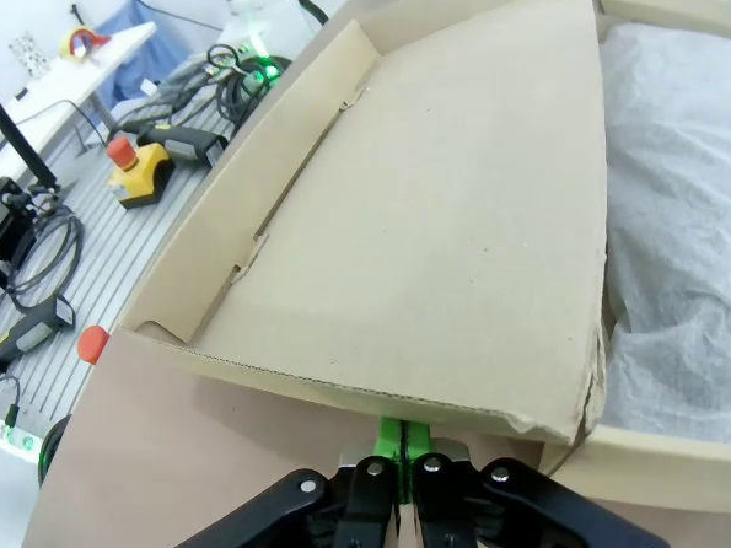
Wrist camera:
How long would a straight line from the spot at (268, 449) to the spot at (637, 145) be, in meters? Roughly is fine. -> About 0.28 m.
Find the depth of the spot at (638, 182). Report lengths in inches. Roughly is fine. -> About 8 in.
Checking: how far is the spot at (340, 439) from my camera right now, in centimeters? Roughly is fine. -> About 24 cm.
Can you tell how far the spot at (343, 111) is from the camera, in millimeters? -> About 324 mm.
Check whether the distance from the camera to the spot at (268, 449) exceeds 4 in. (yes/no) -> Yes.
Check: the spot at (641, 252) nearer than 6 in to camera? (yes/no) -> No.
